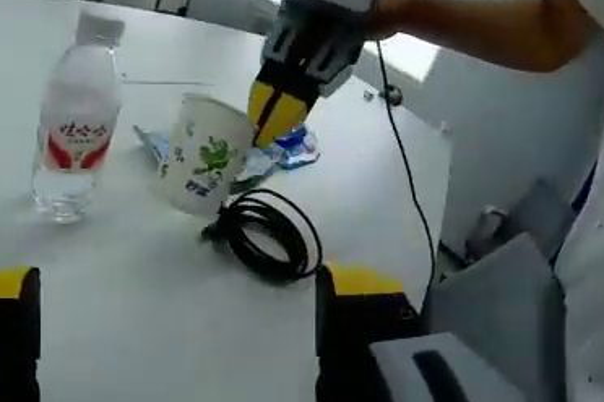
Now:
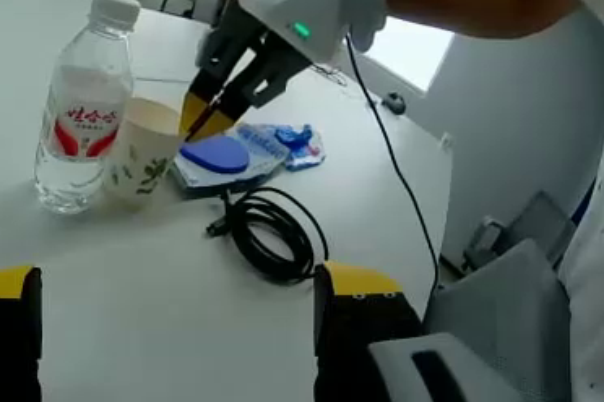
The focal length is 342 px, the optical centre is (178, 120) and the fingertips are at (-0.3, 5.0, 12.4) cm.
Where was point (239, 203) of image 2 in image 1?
[233, 205]
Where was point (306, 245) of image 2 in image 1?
[300, 245]
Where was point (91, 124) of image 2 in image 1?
[83, 137]
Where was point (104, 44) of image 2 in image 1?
[92, 60]
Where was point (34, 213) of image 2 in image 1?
[33, 222]
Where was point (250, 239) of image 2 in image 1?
[244, 241]
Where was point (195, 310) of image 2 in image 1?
[191, 312]
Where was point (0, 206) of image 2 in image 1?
out of view
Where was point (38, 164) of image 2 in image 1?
[34, 176]
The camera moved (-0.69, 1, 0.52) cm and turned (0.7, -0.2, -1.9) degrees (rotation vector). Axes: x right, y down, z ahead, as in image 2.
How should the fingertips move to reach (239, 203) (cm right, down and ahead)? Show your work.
In image 1: (233, 205)
Lens distortion: small
Without the rotation = (233, 205) rotated by (-0.7, 0.2, 1.9) degrees = (231, 211)
Shift in x = 231 - 239 = -8 px, too small to triangulate
Depth ~ 34.3 cm
Right of the camera ~ 6.3 cm
Down from the camera ~ 8.6 cm
Offset = (right, down, depth) - fingertips = (6.3, 8.6, 34.3) - (-0.3, 5.0, 12.4) = (6.6, 3.6, 21.9) cm
Between the fingers? no
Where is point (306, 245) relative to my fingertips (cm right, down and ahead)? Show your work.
In image 1: (300, 245)
Lens distortion: too large to triangulate
Depth ~ 32.9 cm
Right of the camera ~ 13.6 cm
Down from the camera ~ 13.4 cm
Offset = (right, down, depth) - fingertips = (13.6, 13.4, 32.9) - (-0.3, 5.0, 12.4) = (13.9, 8.4, 20.5) cm
Between the fingers? no
